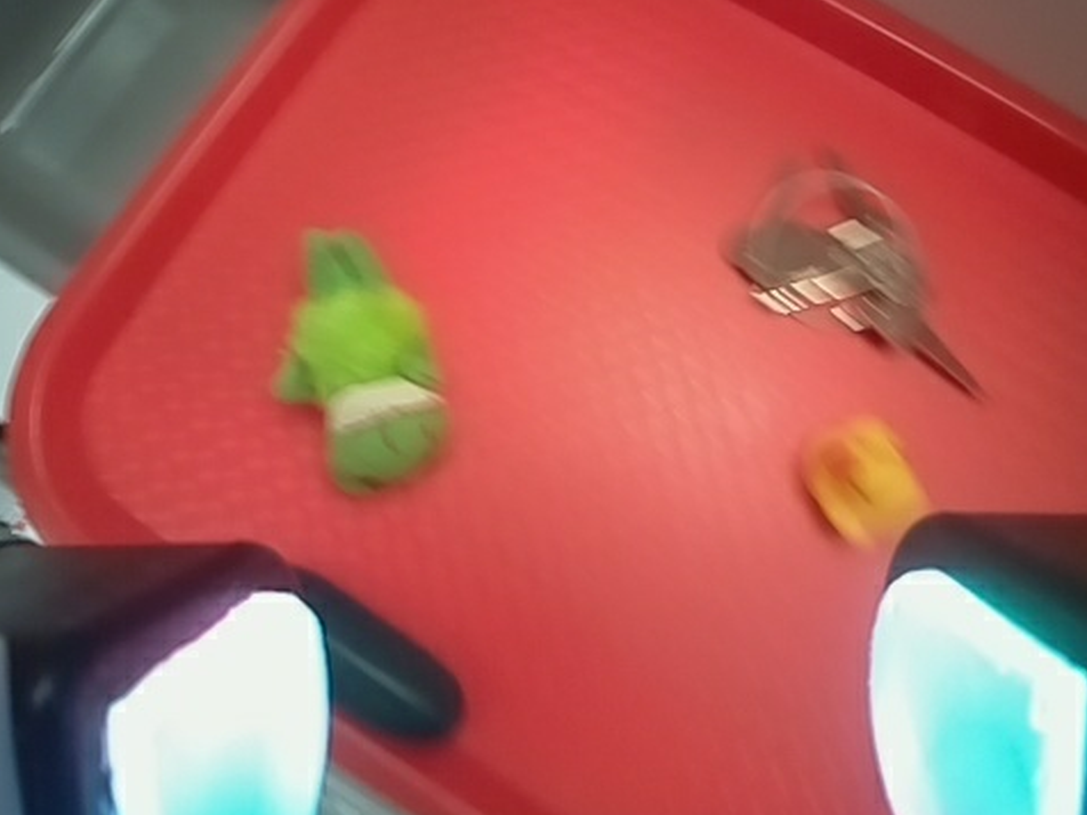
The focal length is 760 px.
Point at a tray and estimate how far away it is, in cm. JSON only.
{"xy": [578, 357], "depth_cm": 25.0}
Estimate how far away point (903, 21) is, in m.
0.267
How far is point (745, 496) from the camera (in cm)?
24.1
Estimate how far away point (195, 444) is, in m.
0.241
